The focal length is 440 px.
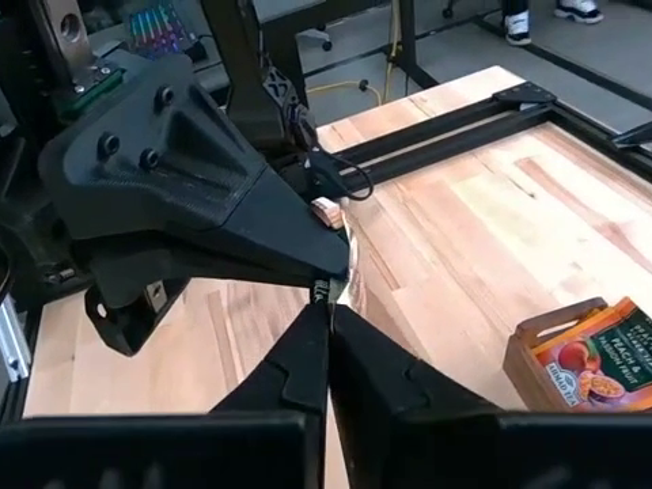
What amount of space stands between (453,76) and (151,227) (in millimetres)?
2665

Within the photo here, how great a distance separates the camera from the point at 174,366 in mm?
442

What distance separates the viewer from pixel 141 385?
0.432 m

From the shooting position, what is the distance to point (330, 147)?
2.215 feet

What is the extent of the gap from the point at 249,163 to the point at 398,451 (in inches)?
3.81

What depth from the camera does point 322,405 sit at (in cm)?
6.1

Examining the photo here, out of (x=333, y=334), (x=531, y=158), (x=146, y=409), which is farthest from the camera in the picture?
(x=531, y=158)

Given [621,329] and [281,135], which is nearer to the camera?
[621,329]

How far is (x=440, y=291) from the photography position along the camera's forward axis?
0.458 meters

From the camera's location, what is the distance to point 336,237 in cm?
13.2

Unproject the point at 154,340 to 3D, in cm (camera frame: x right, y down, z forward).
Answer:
(-19.0, 10.6, 47.0)

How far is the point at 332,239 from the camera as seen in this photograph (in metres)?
0.130

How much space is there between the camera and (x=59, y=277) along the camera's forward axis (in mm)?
521

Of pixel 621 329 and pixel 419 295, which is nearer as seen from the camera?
pixel 621 329

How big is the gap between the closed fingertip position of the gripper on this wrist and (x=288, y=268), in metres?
0.023

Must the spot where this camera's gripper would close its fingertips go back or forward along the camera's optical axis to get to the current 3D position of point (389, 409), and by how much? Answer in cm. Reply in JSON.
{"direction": "back", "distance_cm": 4.9}

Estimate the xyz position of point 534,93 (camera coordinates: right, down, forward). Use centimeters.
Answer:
(29.3, -21.4, 64.3)

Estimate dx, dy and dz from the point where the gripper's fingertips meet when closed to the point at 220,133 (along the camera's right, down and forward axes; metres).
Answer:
(-0.034, -0.053, 0.024)

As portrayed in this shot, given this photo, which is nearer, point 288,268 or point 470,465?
point 470,465

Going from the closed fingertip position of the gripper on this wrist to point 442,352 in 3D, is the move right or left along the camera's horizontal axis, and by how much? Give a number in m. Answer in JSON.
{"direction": "right", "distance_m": 0.103}

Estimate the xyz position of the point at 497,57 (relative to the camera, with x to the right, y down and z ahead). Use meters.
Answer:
(0.968, -1.061, 2.563)

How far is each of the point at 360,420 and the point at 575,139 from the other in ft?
2.059

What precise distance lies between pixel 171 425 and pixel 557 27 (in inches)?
128.20

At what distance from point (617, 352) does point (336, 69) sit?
2.759 metres

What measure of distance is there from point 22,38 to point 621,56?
2.889 meters

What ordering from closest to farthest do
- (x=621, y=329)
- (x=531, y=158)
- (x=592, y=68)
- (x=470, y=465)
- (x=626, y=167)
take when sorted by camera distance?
(x=470, y=465), (x=621, y=329), (x=626, y=167), (x=531, y=158), (x=592, y=68)

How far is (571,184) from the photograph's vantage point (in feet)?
1.754
